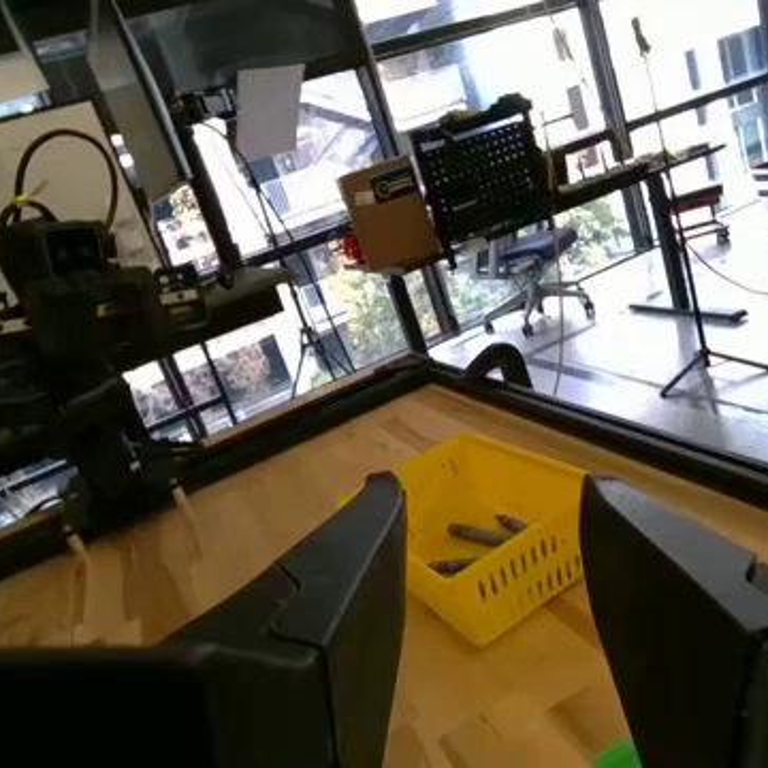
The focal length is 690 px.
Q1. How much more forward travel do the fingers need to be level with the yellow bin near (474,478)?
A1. about 354 millimetres

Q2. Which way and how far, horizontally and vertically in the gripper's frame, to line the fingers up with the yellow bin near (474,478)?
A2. right: 15 millimetres, down: 186 millimetres

